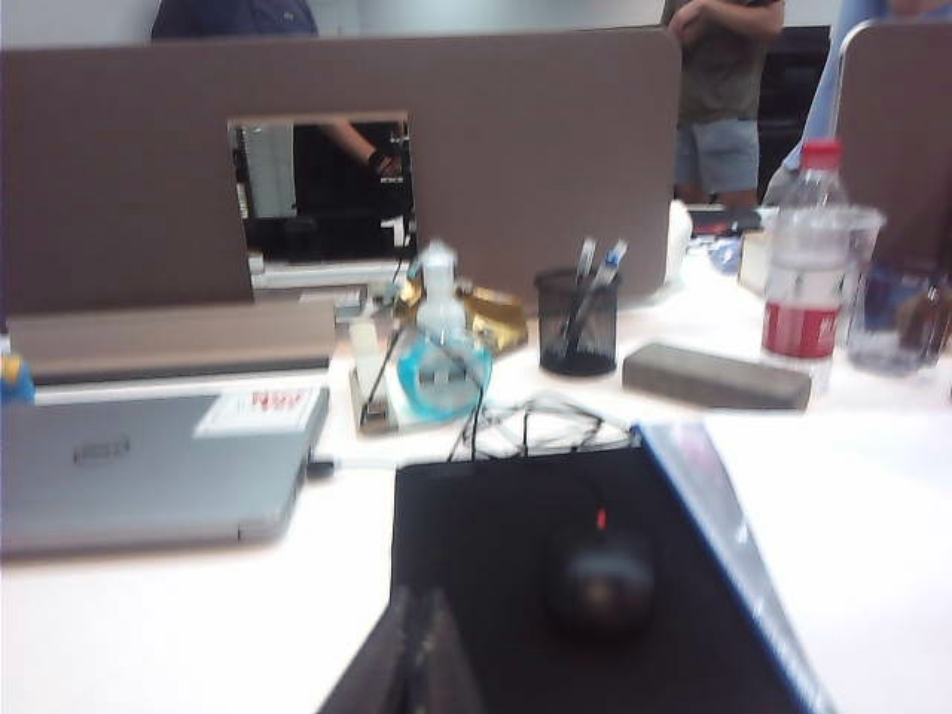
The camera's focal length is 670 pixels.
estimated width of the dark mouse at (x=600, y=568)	6 centimeters
